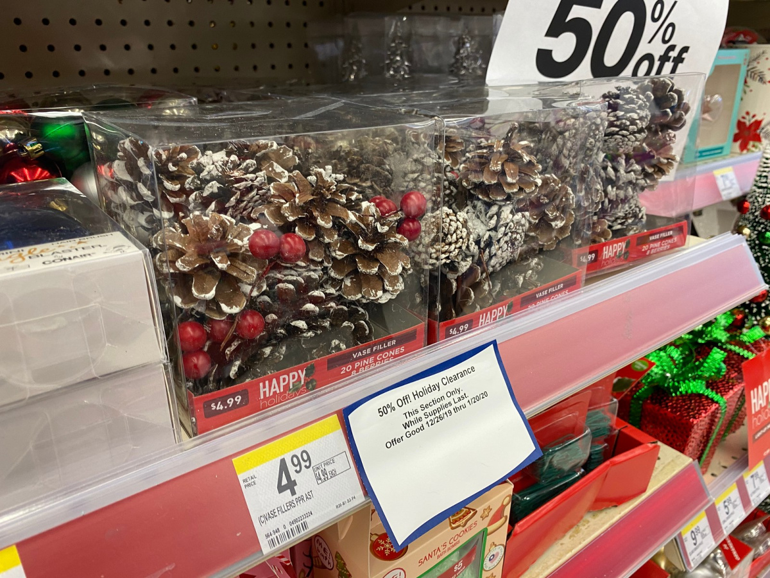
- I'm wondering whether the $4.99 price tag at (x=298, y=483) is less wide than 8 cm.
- Yes
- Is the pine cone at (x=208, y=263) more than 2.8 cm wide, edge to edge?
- Yes
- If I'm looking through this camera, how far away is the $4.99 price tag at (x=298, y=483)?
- About 36.7 cm
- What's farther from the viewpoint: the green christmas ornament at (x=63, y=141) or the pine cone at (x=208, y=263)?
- The green christmas ornament
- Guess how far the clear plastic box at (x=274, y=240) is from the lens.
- About 39.4 cm
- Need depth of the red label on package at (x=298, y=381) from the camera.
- About 42.1 cm
